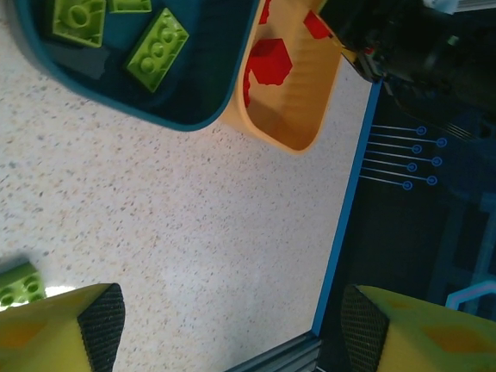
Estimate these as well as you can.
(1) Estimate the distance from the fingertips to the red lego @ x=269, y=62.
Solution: Roughly 318 mm.
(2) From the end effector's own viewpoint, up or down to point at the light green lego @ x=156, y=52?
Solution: Go up.
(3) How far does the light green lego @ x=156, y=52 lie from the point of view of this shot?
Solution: Roughly 283 mm.
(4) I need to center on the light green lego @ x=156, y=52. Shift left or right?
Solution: Left, as far as I can tell.
